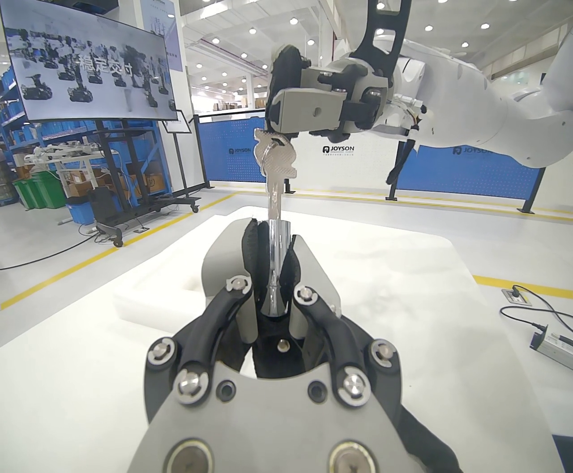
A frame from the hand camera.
From where this photo was taken, how far away is the chrome lock cylinder located at (278,255) in m? Leave out the unit. 0.13
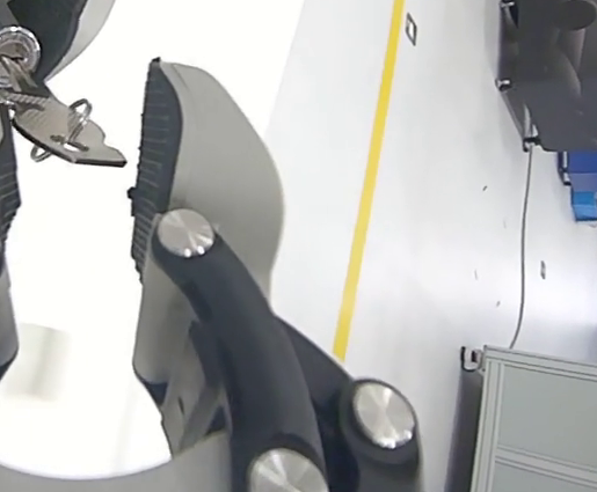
From where this photo was taken, how far away is the keyhole located at (9,54) in m? Leave out the unit. 0.14
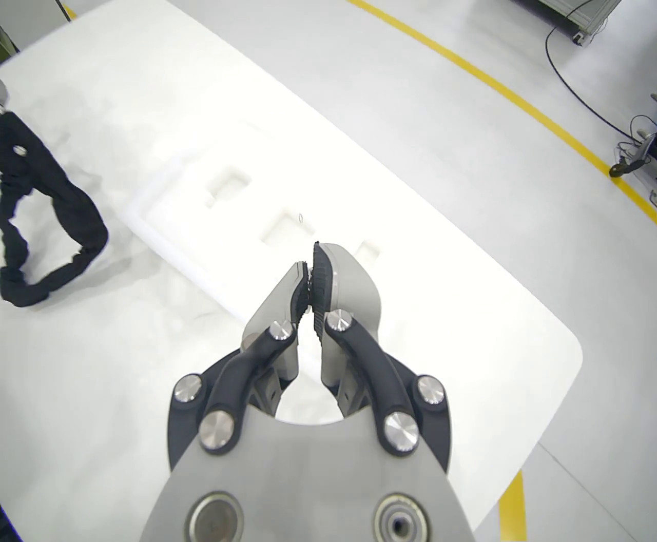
From where this photo was taken, how far away is the white foam tray located at (169,204) in m? Leave out the unit. 0.27
